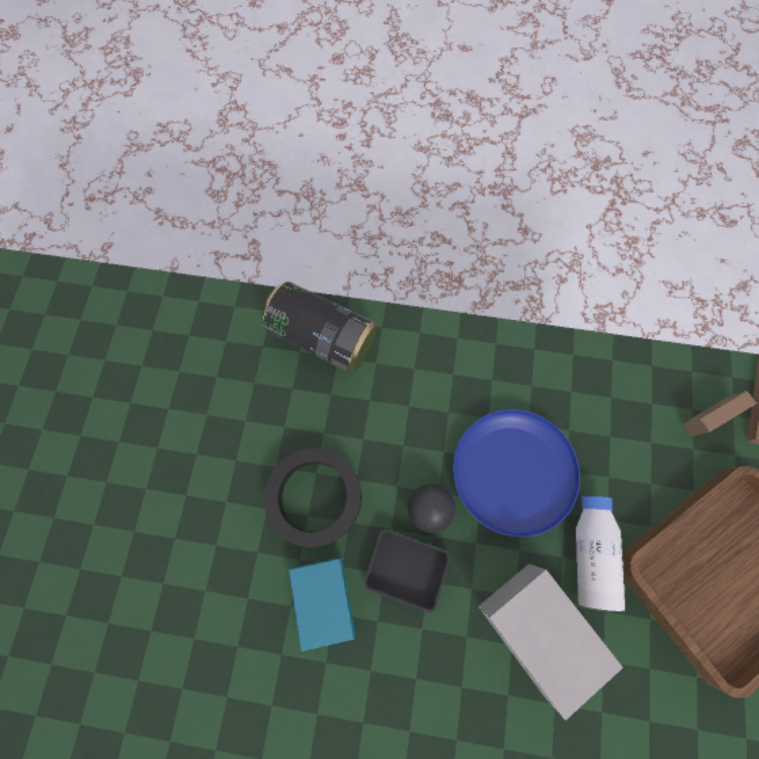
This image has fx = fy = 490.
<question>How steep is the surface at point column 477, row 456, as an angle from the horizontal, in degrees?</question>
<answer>1</answer>
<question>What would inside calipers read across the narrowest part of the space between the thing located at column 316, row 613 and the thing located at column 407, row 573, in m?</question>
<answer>0.02</answer>
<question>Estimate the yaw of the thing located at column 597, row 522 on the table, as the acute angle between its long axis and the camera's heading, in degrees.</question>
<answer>7</answer>
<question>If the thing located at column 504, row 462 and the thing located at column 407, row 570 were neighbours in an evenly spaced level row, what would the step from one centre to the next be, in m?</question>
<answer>0.16</answer>
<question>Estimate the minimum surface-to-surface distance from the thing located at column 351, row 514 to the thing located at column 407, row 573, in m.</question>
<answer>0.03</answer>
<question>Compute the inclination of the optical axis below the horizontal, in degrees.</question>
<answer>74</answer>
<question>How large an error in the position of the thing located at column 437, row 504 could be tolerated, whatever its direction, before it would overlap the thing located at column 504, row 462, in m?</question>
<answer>0.01</answer>
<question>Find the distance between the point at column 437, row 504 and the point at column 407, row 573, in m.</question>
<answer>0.09</answer>
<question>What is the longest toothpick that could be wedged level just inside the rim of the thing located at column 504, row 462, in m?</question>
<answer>0.14</answer>
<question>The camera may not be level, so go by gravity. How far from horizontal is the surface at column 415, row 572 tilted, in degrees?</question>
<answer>0</answer>
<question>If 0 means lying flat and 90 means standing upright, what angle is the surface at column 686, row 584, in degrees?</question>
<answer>0</answer>
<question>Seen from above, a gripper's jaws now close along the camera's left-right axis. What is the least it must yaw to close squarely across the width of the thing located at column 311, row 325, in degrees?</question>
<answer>60</answer>
